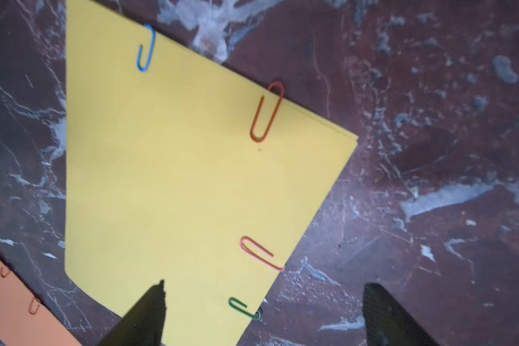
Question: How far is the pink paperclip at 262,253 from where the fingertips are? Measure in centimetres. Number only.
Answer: 5.9

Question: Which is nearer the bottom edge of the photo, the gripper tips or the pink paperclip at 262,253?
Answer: the gripper tips

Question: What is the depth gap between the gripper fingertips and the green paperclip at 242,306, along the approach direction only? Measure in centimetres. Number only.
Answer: 5.0

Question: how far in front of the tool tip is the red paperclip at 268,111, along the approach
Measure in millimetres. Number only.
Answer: 54

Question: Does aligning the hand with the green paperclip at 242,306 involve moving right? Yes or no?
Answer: no

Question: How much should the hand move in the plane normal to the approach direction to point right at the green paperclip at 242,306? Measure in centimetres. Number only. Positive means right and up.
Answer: (-1.4, -7.8)

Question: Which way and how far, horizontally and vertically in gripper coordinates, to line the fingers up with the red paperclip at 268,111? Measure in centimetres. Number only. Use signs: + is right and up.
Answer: (0.1, 4.5)

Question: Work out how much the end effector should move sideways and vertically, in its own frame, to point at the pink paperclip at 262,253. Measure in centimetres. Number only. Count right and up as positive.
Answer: (-0.1, -3.2)

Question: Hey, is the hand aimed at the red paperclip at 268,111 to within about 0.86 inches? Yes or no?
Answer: no

